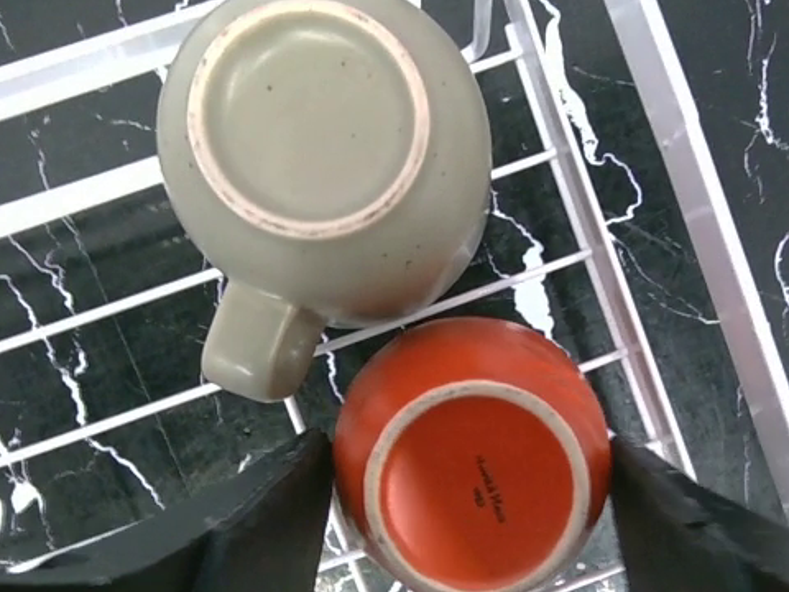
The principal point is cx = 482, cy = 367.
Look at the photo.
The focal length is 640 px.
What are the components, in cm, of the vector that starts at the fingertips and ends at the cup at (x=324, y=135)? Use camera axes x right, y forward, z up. (-2.4, -4.3, 5.8)
